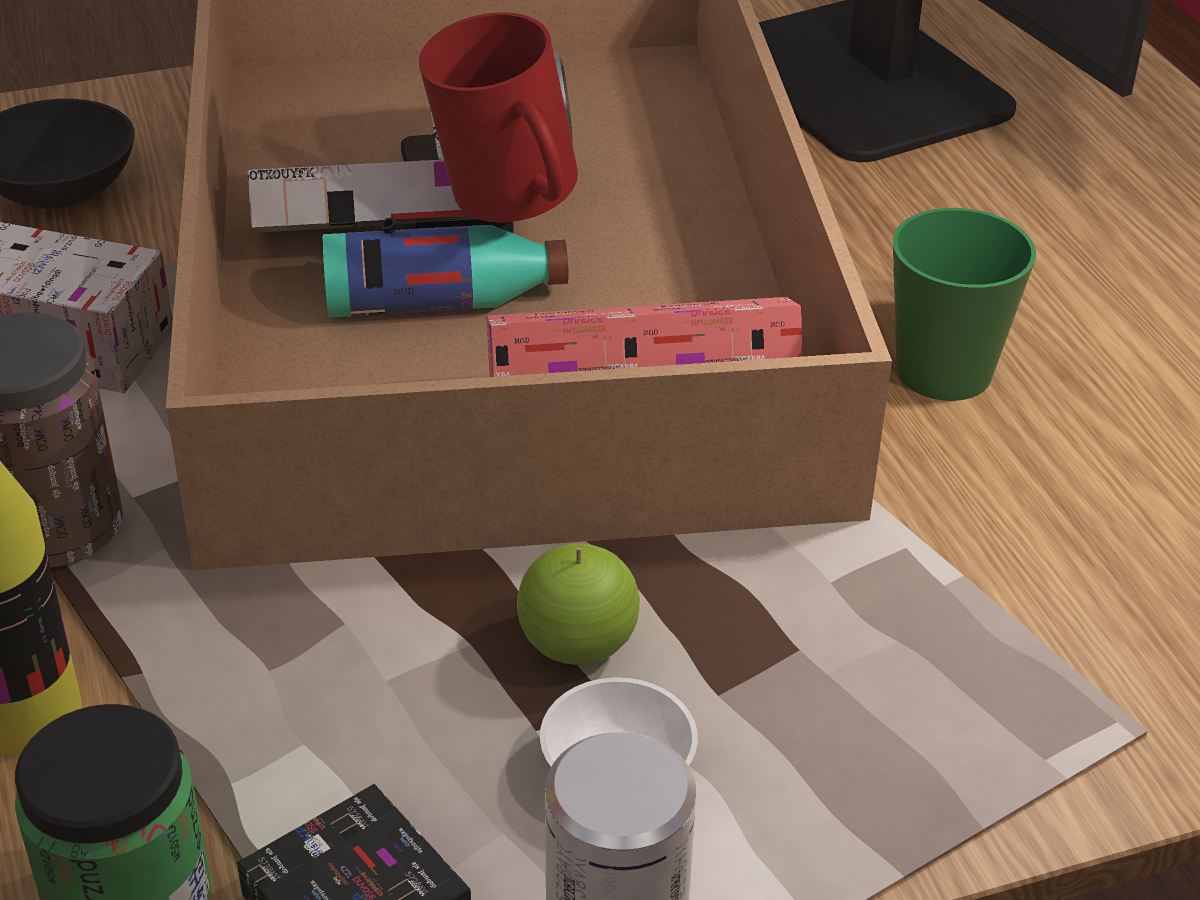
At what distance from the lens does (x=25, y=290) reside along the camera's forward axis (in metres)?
1.212

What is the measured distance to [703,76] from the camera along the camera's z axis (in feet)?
5.106

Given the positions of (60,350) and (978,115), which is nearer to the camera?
(60,350)

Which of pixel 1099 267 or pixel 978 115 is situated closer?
pixel 1099 267

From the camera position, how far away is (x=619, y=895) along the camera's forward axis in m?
0.833

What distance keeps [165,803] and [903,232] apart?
60.8 centimetres

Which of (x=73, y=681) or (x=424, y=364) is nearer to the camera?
(x=73, y=681)

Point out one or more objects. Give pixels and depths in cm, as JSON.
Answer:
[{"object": "bowl", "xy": [61, 151], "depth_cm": 145.0}, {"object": "mug", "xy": [502, 122], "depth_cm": 119.1}]

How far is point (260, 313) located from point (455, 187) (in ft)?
0.539

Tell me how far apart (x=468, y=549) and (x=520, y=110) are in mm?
273

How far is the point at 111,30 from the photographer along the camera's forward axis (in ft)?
10.200

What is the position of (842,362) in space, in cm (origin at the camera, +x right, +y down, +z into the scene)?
(13.5, -4.9, 107.3)

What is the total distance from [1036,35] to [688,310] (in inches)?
14.95

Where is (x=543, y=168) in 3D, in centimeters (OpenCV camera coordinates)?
(-3.6, -18.0, 122.6)

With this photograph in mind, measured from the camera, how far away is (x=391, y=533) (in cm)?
111.1

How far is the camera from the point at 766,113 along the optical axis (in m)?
1.329

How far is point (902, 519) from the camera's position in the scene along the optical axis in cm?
115.7

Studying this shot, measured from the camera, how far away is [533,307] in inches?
51.52
